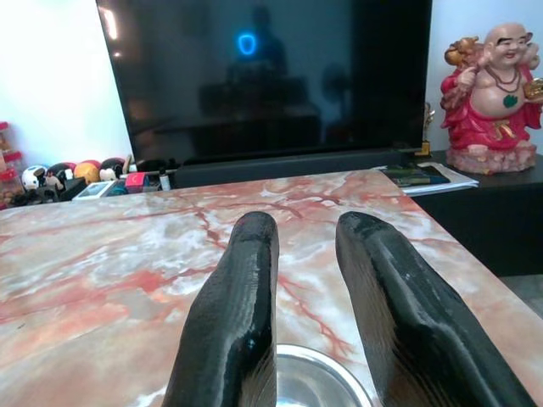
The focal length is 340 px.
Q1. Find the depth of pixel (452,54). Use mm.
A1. 1173 millimeters.

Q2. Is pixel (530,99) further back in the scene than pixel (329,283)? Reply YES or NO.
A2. YES.

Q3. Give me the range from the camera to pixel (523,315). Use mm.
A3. 321 millimeters.

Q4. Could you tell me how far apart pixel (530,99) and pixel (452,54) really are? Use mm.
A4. 288 millimeters.

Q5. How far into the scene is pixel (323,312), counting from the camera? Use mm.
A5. 355 millimeters.

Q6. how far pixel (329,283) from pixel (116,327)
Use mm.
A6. 241 millimeters.

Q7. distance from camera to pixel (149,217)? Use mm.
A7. 656 millimeters.

